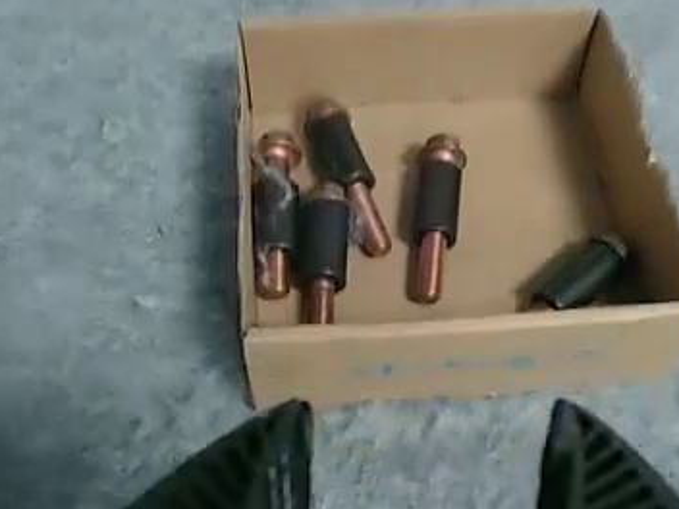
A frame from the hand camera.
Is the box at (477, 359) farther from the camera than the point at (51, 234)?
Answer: no
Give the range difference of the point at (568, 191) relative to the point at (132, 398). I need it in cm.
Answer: 5.4
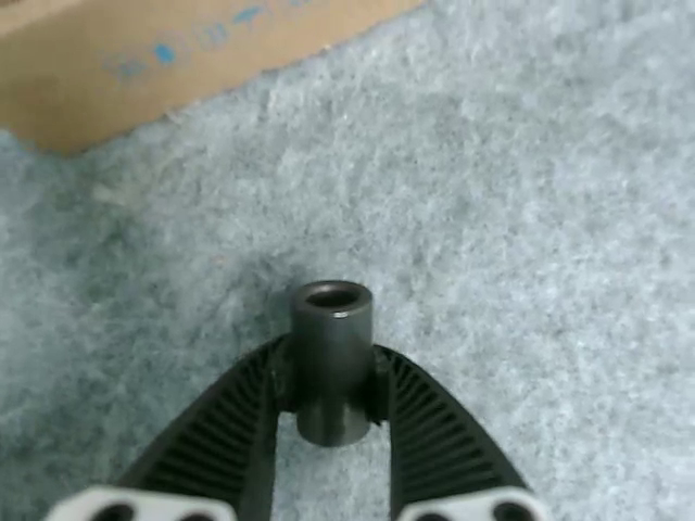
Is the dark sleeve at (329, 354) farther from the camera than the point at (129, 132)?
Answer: no
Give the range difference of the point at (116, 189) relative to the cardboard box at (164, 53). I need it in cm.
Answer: 2.7
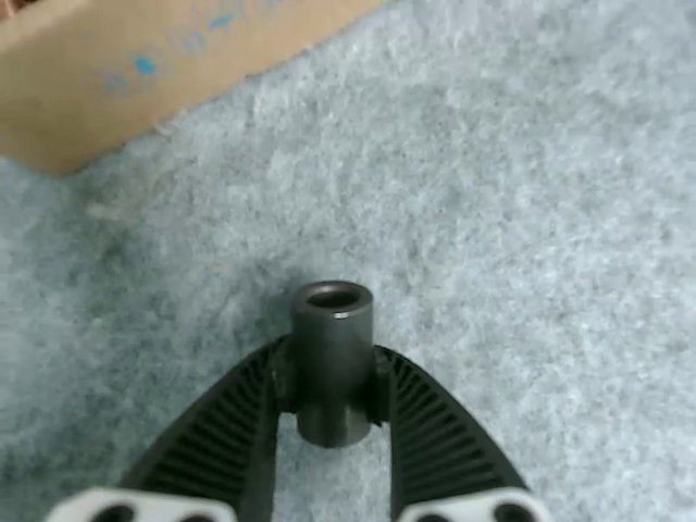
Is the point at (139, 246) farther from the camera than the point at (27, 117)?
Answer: yes
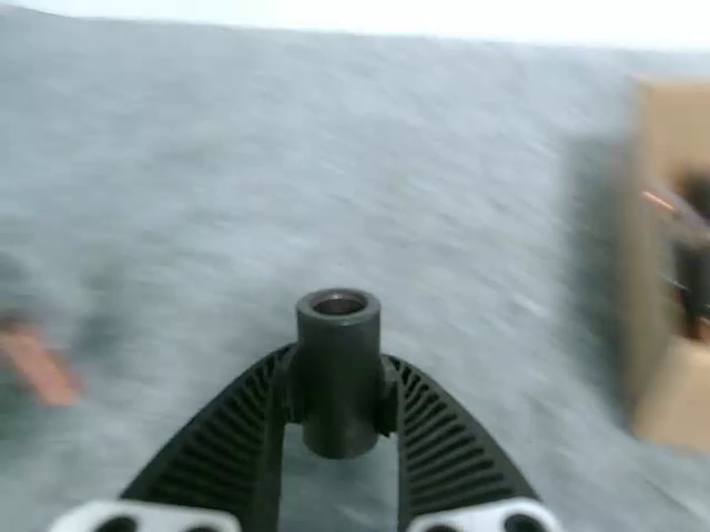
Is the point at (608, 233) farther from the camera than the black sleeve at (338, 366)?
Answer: yes
